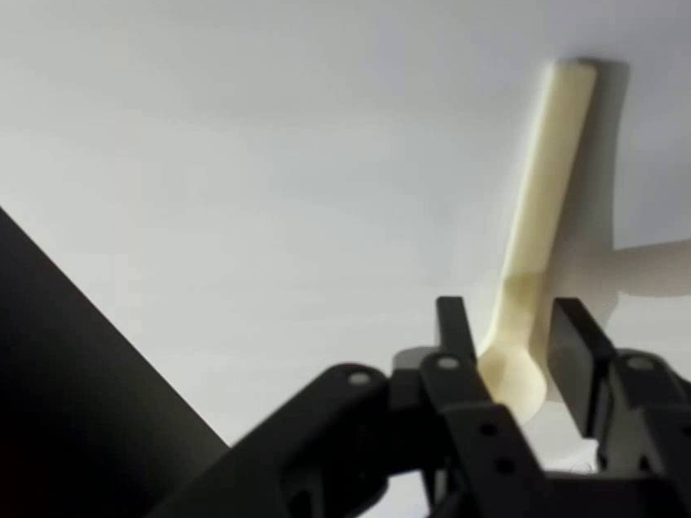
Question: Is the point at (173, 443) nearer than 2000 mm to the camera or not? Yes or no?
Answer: Yes.

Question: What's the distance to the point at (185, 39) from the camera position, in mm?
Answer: 130

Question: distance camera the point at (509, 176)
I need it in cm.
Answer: 14.7

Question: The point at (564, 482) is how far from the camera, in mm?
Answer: 91

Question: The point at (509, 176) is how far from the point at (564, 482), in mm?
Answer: 79

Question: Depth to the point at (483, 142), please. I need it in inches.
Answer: 5.5

